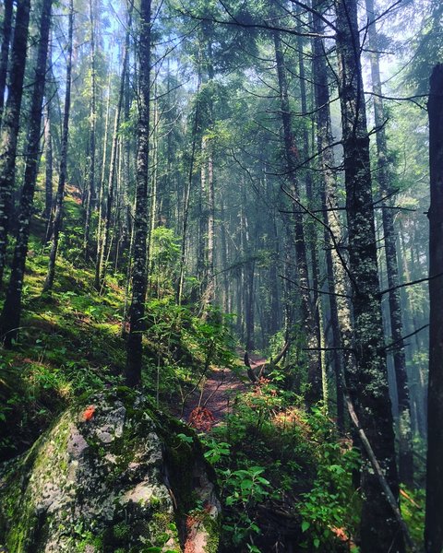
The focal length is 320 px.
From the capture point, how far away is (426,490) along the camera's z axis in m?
3.41

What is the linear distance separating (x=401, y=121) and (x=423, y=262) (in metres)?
17.9

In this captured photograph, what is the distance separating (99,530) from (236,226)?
33.3m

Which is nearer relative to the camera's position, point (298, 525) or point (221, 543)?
point (221, 543)

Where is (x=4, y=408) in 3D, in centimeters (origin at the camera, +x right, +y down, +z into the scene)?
(-319, 194, 475)

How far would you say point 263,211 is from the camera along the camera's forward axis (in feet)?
93.5

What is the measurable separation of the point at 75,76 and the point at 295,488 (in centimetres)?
4079

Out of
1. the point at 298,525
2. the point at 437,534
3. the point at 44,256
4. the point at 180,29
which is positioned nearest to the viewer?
the point at 437,534

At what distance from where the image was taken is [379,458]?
11.0 ft

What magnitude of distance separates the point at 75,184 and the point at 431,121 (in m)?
36.0

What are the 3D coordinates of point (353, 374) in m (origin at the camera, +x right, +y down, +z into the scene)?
(2.72, 2.03, 6.70)

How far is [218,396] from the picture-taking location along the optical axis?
1130cm

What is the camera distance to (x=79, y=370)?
7328 mm

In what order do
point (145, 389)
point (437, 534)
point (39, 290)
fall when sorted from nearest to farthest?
point (437, 534) → point (145, 389) → point (39, 290)

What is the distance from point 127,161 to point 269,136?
9.30 meters

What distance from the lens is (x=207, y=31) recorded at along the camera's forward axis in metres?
15.2

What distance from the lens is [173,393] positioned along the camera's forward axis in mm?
10125

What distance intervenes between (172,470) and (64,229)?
18.1 m

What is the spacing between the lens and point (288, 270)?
79.2 feet

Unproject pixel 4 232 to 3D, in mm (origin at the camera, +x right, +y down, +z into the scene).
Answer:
(-4616, -931, 6883)

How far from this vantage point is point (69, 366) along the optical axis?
747 centimetres

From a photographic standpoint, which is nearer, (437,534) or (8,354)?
(437,534)

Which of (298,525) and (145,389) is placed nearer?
(298,525)
